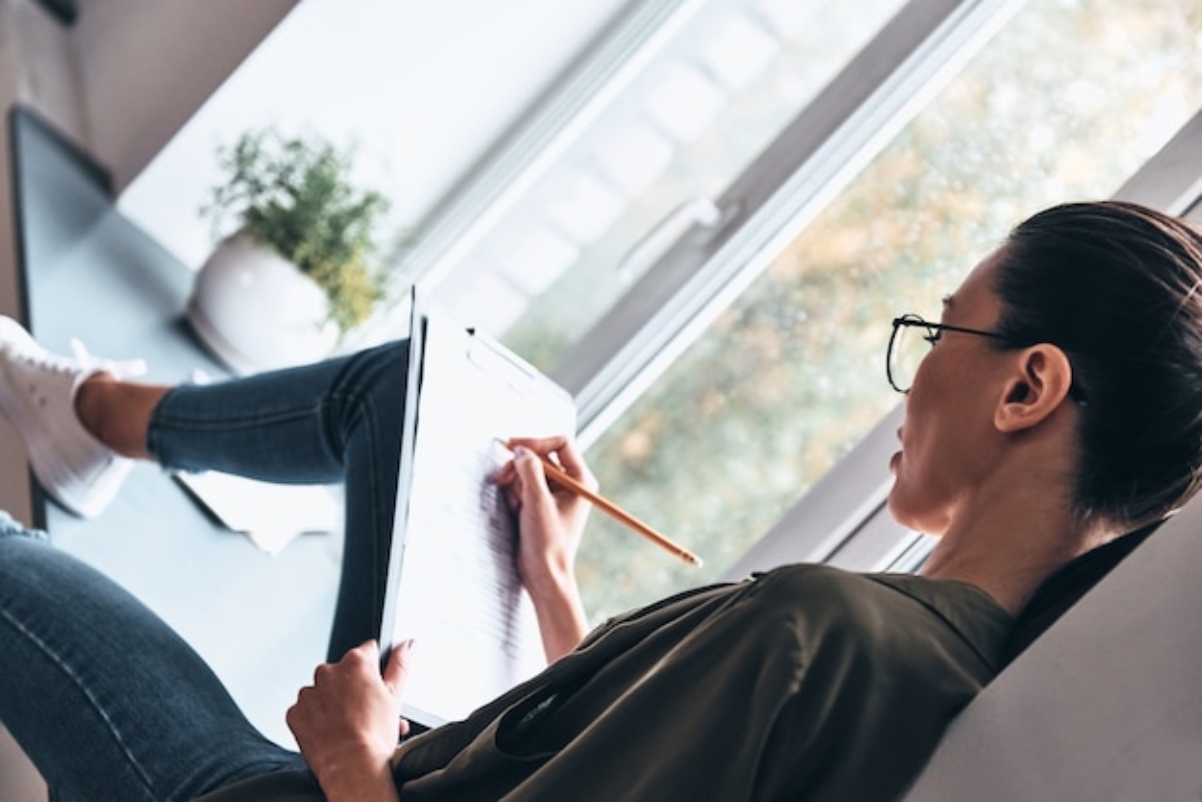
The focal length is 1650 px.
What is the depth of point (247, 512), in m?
1.796
